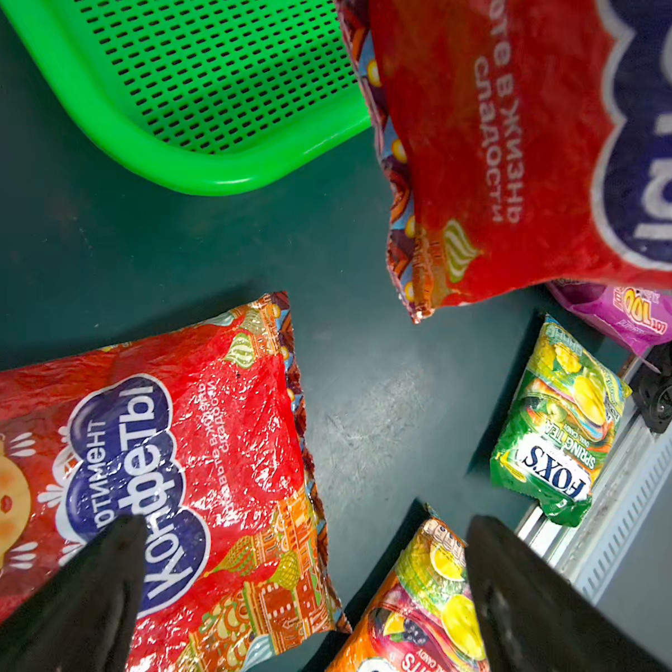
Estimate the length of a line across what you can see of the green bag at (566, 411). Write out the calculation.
True span ≈ 13.9 cm
Edge pixels: (534, 497), (589, 353)
Span in pixels = √((589 - 534)² + (497 - 353)²) = 154 px
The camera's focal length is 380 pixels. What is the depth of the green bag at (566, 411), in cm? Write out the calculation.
Depth = focal length × true span / span in pixels = 380 × 13.9 / 154 = 34.3 cm
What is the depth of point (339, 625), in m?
0.255
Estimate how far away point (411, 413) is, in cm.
31.7
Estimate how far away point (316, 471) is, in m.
0.282
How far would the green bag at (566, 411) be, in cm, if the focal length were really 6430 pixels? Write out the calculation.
Depth = focal length × true span / span in pixels = 6430 × 13.9 / 154 = 580.4 cm
